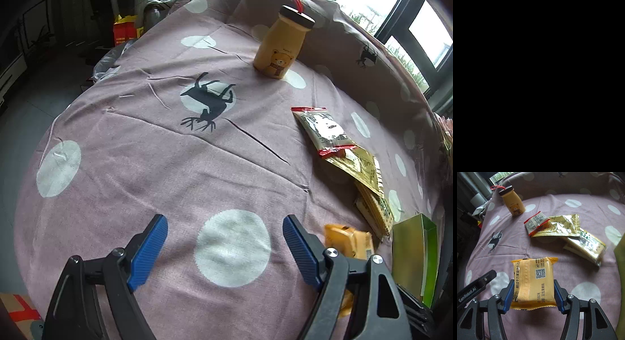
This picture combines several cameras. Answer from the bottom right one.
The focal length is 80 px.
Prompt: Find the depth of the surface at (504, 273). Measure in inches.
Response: approximately 7.3 in

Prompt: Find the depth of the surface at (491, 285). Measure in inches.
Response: approximately 7.0 in

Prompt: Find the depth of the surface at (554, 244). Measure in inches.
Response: approximately 7.4 in

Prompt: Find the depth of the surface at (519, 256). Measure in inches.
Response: approximately 7.8 in

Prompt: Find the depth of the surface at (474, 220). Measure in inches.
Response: approximately 30.4 in

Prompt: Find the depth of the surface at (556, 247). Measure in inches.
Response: approximately 7.1 in

